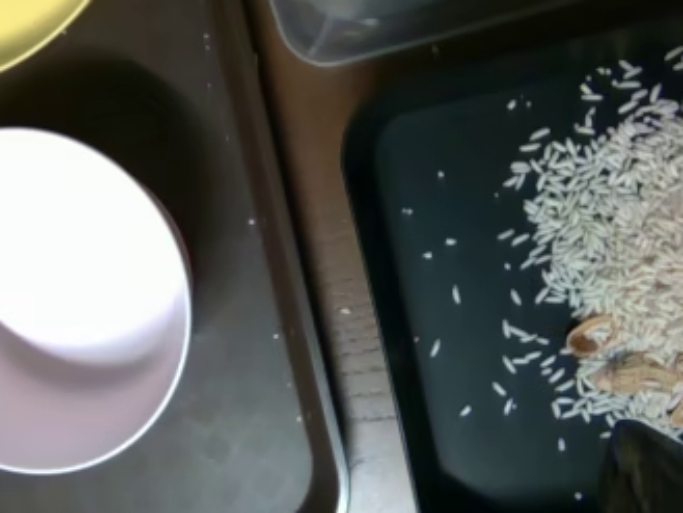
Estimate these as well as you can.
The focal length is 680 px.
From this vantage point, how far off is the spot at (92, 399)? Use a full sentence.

Looking through the camera, the spot at (92, 399) is about 25.6cm away.

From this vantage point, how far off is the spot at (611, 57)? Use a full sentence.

Looking through the camera, the spot at (611, 57) is about 24.1cm away.

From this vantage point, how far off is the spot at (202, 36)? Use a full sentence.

Looking through the camera, the spot at (202, 36) is about 24.5cm away.

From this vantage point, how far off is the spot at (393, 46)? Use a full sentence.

Looking through the camera, the spot at (393, 46) is about 24.2cm away.

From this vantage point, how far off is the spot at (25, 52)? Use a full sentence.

Looking through the camera, the spot at (25, 52) is about 23.4cm away.

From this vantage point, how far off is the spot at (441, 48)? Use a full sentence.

Looking through the camera, the spot at (441, 48) is about 24.3cm away.

